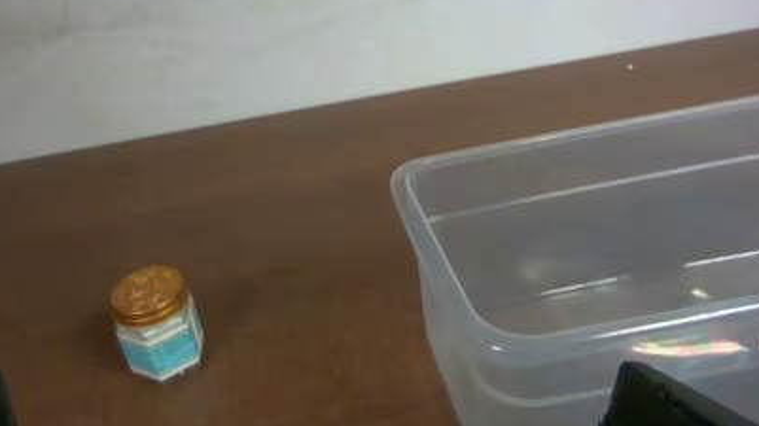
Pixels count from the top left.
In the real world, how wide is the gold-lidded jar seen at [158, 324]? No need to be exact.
4 centimetres

